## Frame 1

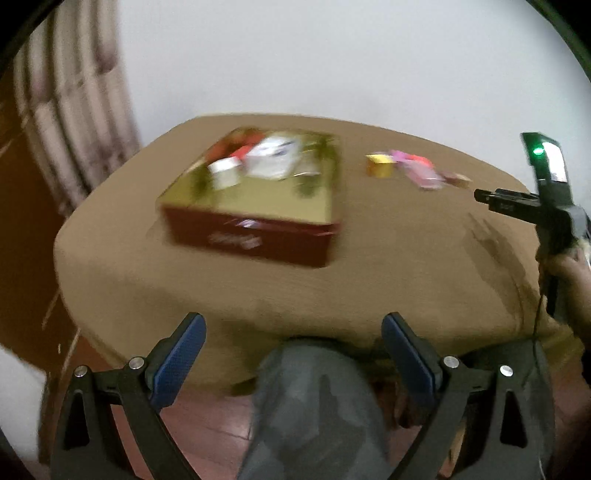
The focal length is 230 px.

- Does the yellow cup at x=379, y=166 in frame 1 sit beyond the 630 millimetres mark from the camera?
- No
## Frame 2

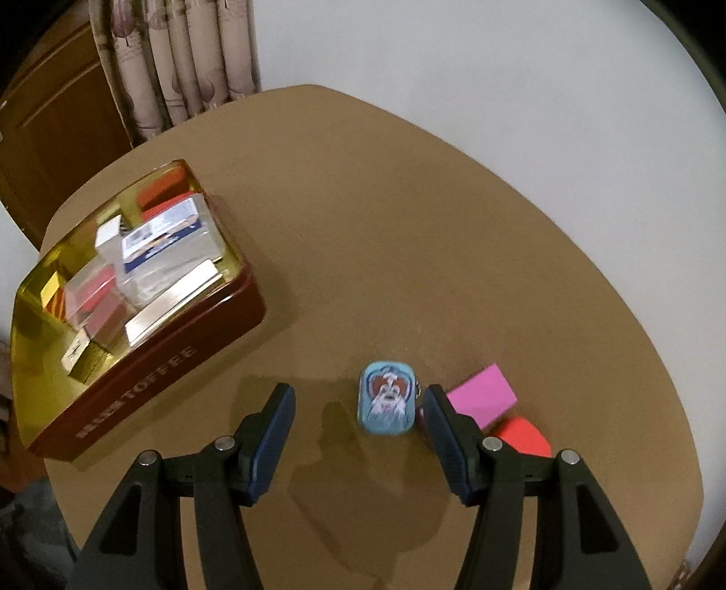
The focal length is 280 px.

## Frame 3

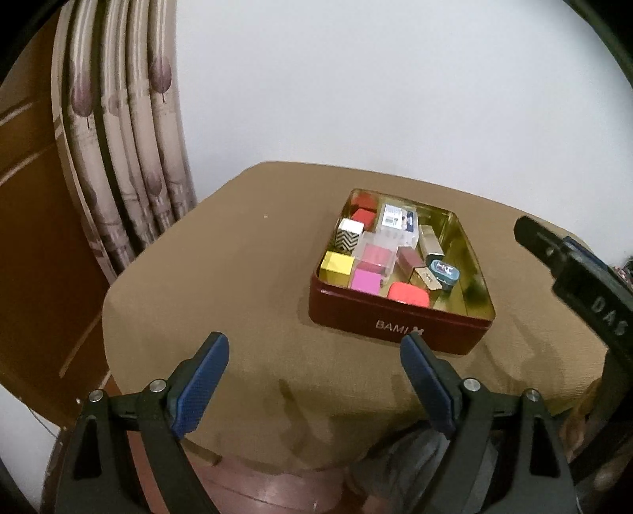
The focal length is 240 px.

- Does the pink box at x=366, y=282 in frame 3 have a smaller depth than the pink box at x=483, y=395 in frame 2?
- No
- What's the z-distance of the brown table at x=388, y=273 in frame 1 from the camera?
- About 213 millimetres
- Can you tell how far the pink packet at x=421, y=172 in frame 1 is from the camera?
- About 338 millimetres
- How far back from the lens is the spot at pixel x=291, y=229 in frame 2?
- About 225 millimetres
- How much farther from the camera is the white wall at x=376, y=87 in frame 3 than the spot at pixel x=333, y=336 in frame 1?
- 307 millimetres
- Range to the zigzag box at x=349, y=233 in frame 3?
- About 304 millimetres
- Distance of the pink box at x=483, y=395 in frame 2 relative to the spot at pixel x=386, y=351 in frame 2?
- About 70 millimetres
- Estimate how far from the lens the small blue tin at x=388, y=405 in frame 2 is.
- About 145 millimetres
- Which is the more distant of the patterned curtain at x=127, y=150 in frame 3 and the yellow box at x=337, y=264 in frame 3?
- The patterned curtain
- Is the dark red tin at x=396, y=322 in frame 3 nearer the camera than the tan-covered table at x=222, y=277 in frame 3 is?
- Yes
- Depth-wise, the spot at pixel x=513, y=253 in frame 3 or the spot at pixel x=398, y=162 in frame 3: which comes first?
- The spot at pixel x=513, y=253 in frame 3
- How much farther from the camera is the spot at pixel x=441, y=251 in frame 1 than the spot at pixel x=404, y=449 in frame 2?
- 80 millimetres
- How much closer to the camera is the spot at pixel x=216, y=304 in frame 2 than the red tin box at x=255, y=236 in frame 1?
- 53 millimetres
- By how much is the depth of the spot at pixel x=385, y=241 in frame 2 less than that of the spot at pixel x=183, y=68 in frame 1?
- 247 millimetres
